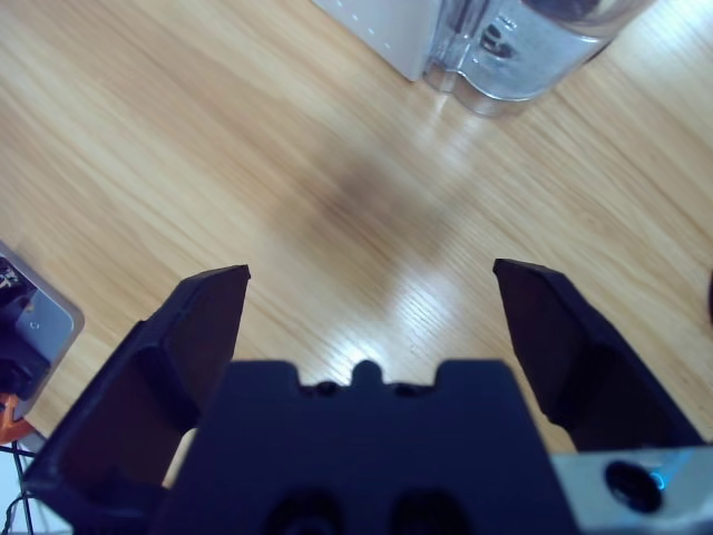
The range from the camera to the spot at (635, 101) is 20.6 centimeters.
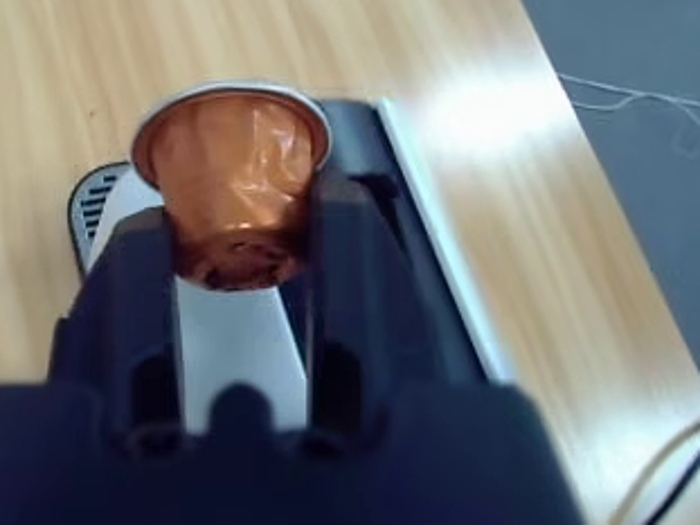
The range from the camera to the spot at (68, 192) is 36.1 centimeters.
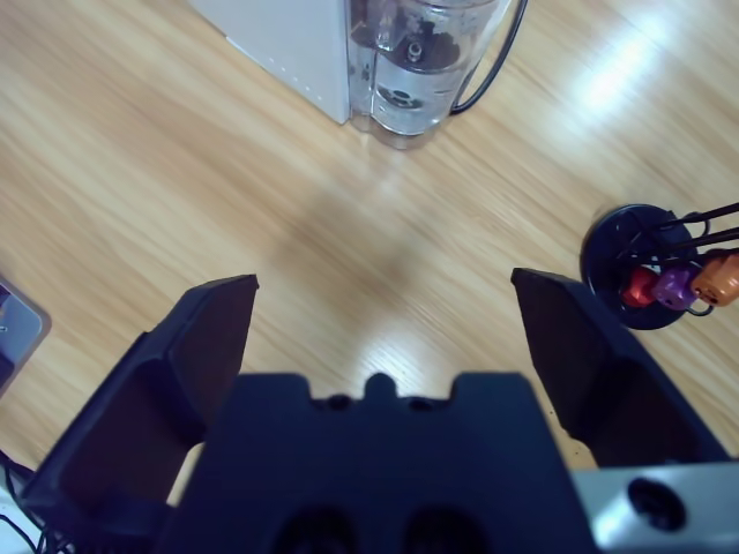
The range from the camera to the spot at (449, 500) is 4.1 centimeters.
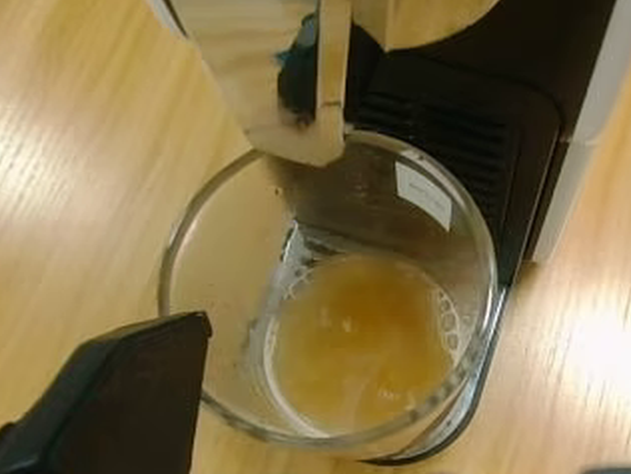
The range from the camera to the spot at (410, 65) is 12.7 centimeters.
